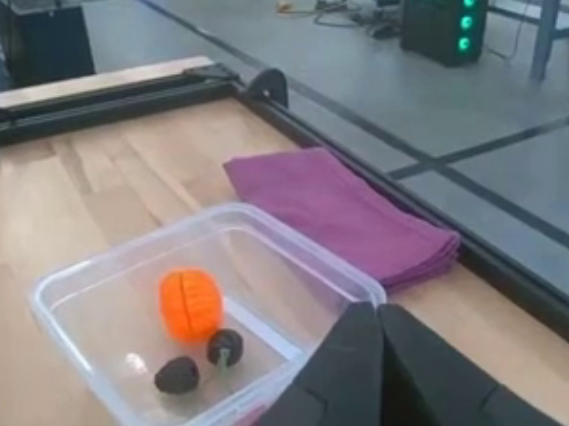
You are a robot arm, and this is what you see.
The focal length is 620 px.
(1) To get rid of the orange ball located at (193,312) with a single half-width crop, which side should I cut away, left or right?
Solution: left
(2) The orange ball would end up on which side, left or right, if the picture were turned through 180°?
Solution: right
